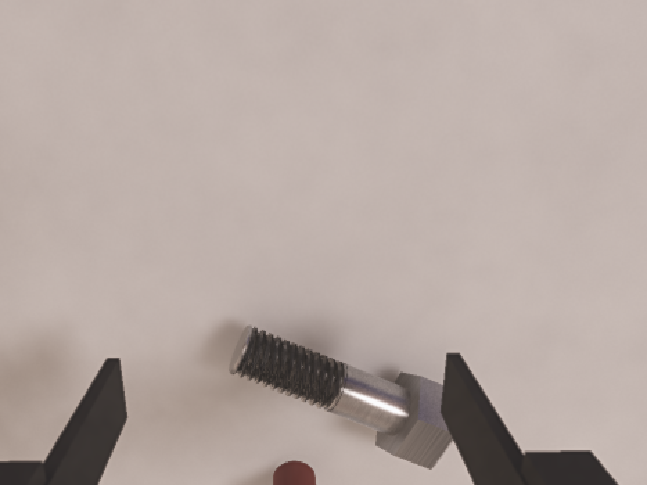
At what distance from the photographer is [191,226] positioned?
0.643 feet

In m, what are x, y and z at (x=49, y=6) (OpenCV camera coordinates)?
(-0.086, -0.074, 0.170)

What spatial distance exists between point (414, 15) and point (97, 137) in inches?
4.41

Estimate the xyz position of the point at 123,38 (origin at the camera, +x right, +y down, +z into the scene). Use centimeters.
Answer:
(-6.4, -6.5, 17.5)

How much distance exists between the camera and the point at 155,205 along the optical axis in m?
0.193

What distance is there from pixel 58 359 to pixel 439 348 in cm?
15.4

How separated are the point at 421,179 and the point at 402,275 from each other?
37mm

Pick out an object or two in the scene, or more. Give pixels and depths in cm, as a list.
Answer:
- bolt [351, 394]: 19.6 cm

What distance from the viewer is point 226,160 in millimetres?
189

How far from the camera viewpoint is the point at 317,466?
0.773 feet

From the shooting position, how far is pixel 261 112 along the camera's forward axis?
0.607ft

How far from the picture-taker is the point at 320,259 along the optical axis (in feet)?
0.668

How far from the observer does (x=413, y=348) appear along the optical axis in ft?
0.718

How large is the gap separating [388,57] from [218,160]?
0.217ft

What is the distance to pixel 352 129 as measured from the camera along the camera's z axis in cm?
18.9
